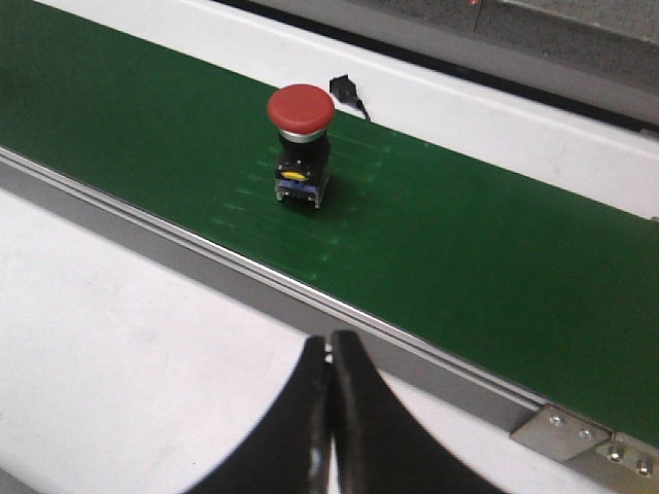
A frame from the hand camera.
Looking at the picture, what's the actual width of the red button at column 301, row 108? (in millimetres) About 35 mm, judging by the image.
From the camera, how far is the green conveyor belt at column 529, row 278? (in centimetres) Roughly 30.6 cm from the viewpoint.
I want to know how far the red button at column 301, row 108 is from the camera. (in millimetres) I'd estimate 272 mm.
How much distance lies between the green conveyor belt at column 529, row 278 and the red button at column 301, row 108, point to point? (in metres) They're about 0.168 m apart.
